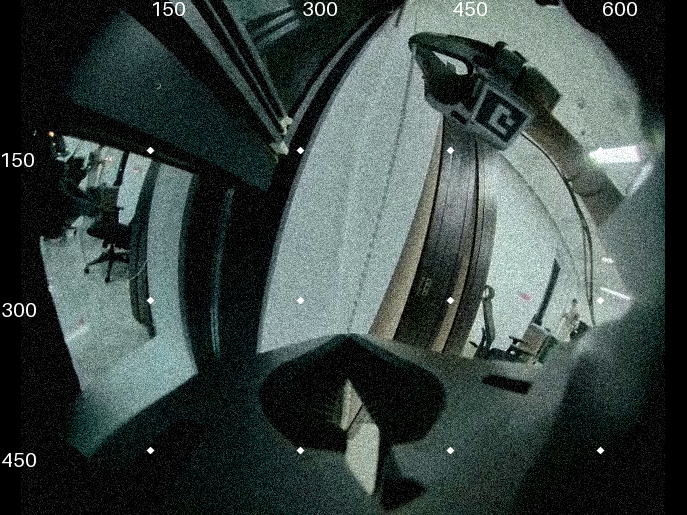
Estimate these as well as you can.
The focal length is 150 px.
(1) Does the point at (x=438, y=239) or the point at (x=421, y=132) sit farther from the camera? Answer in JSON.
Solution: {"value": "point at (x=438, y=239)"}
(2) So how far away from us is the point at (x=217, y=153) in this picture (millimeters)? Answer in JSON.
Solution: {"value_mm": 116}
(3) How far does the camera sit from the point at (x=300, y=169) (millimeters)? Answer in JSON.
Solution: {"value_mm": 252}
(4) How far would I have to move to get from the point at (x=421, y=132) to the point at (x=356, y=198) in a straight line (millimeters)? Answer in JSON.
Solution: {"value_mm": 228}
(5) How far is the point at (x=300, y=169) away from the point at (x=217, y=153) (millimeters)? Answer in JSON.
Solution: {"value_mm": 156}
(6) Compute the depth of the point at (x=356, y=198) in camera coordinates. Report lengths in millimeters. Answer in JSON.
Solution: {"value_mm": 283}
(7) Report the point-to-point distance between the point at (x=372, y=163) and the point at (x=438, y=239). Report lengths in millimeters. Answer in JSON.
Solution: {"value_mm": 301}
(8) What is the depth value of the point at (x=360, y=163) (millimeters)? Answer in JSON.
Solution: {"value_mm": 272}
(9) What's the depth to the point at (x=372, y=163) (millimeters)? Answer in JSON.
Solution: {"value_mm": 273}
